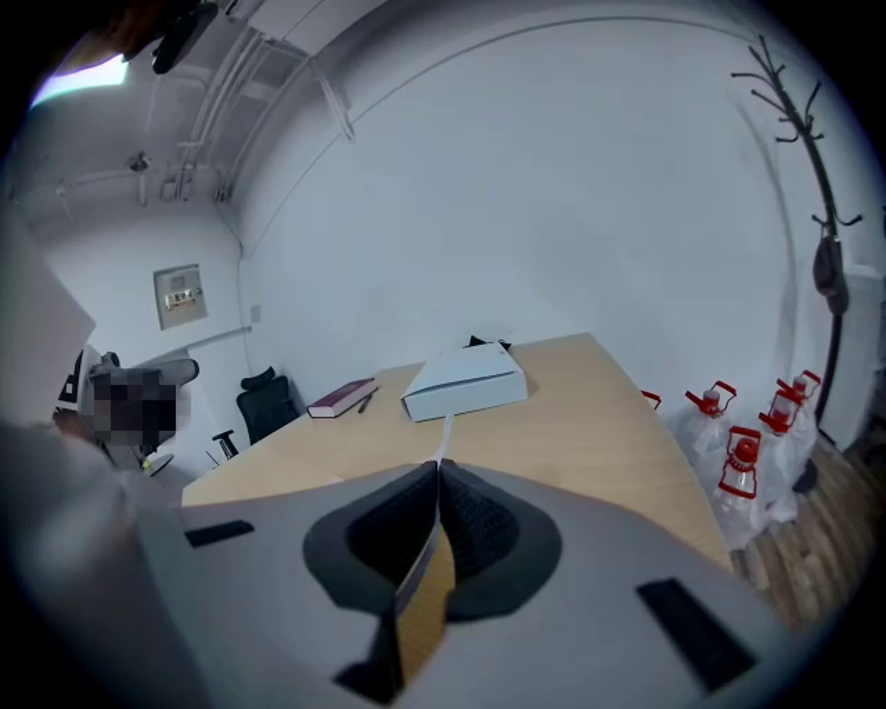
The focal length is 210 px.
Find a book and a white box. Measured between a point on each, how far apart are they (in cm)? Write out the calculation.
Book: pixel (337, 402), depth ≈ 60.8 cm
White box: pixel (472, 377), depth ≈ 38.7 cm
Gap in the image plane ≈ 39.6 cm
Depth gap = 60.8 - 38.7 = 22.1 cm
Distance = sqrt(gap in the image plane^2 + depth gap^2) = sqrt(39.6^2 + 22.1^2) = 45.3 cm
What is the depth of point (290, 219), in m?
1.094
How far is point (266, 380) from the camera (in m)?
1.580
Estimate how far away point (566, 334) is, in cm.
68.7
